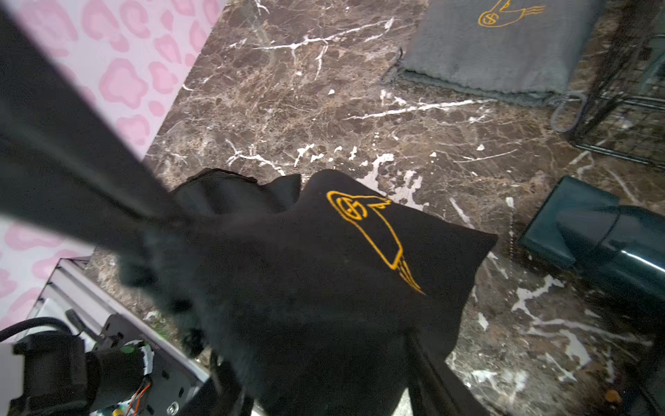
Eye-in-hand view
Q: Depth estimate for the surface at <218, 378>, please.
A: approx. 6.7 centimeters
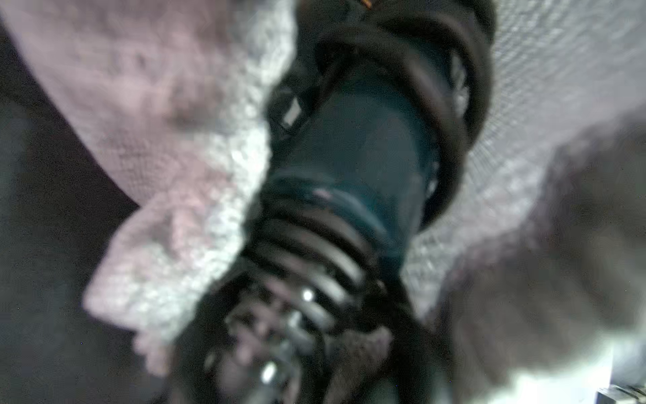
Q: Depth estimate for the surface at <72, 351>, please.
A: approx. 12.1 centimeters
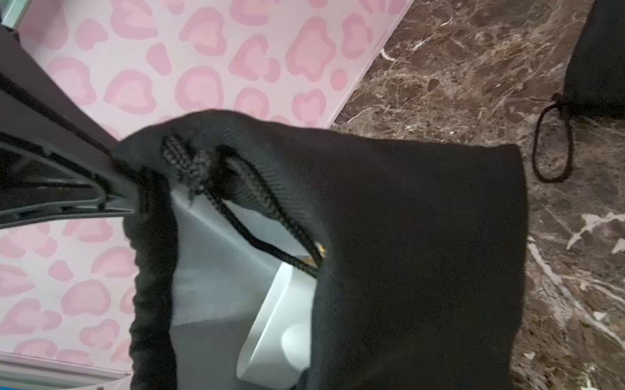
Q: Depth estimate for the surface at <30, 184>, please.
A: approx. 13.3 centimeters
